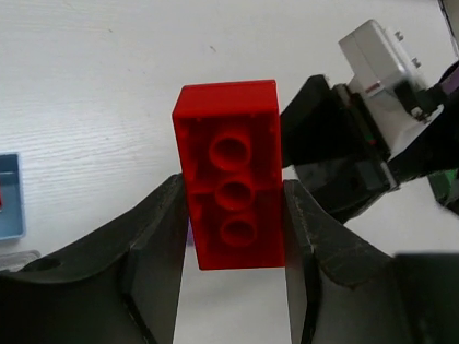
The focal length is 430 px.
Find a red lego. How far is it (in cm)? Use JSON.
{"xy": [226, 123], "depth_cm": 12.8}
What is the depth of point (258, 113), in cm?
12.7
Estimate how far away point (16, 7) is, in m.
0.48
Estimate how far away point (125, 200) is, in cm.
48.3
